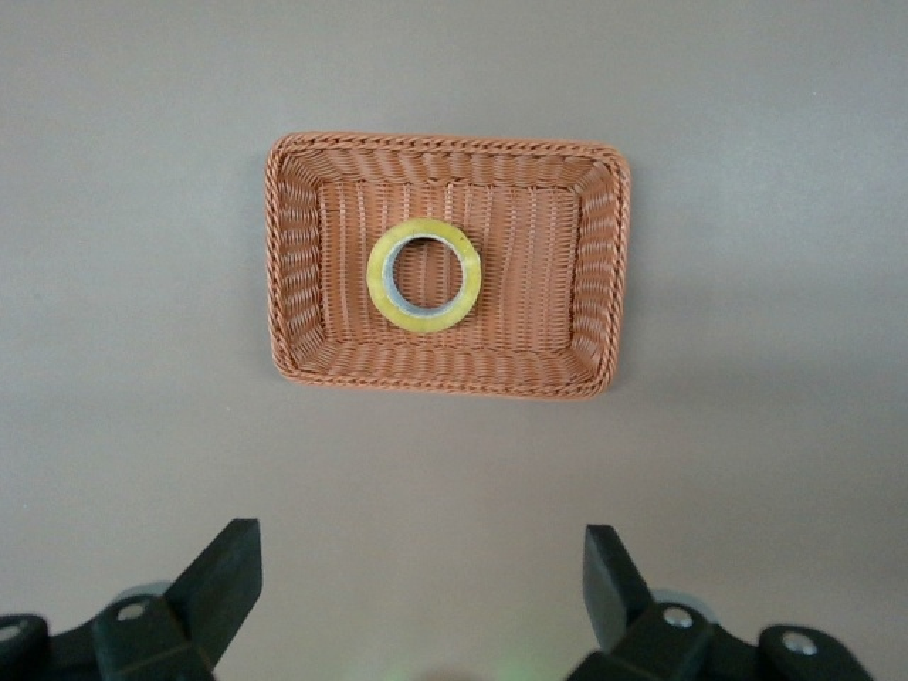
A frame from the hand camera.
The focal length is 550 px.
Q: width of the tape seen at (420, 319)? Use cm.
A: 11.2 centimetres
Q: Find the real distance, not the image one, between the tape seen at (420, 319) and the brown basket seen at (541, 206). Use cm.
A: 17.2 centimetres
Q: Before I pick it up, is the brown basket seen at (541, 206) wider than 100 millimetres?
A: yes
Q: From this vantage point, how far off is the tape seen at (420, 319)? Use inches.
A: 22.1 inches
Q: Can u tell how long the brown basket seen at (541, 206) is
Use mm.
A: 344 millimetres
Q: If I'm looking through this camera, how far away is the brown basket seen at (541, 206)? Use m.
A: 0.570 metres
